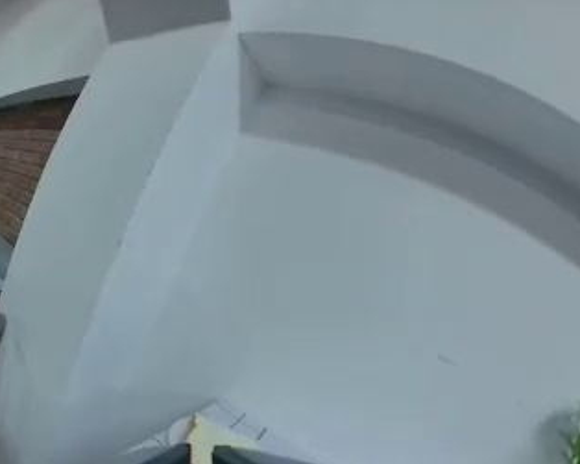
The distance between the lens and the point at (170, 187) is 47.5cm.
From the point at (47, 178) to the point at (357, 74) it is 68.1cm.
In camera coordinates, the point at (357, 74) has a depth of 51.7cm.
